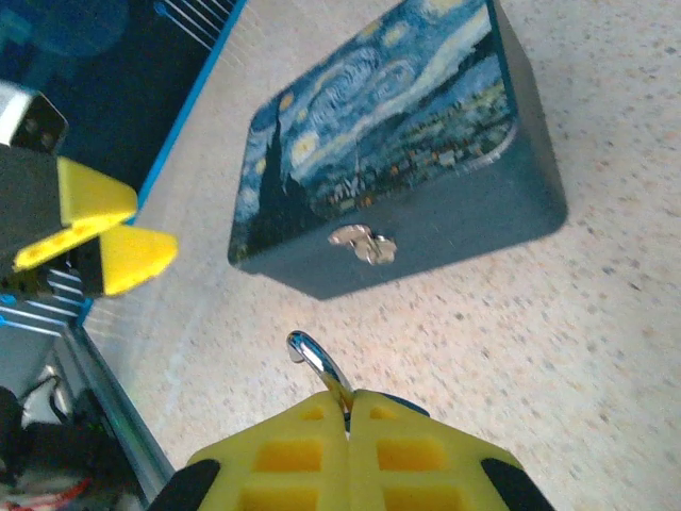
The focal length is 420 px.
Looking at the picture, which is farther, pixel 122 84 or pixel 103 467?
pixel 122 84

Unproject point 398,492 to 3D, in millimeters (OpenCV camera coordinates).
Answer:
(8, 33, 59)

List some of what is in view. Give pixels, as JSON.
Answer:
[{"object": "padlock", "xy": [319, 366]}]

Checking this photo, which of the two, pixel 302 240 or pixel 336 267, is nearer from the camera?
pixel 302 240

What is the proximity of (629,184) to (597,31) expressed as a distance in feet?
0.330

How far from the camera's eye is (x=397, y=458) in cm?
7.3

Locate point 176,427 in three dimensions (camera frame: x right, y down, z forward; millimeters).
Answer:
(-141, 142, 351)

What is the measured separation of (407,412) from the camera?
7.9 centimetres

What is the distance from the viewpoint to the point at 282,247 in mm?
217

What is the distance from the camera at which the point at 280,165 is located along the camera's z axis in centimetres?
24.7

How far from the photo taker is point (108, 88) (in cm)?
64.7

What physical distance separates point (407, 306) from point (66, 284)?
63.1cm

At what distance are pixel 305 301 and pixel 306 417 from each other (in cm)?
22.4

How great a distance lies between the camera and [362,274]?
0.243 meters

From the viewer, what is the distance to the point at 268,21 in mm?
572

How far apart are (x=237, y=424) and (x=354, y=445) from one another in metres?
0.261

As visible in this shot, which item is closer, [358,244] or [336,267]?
[358,244]

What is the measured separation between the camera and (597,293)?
0.179 metres
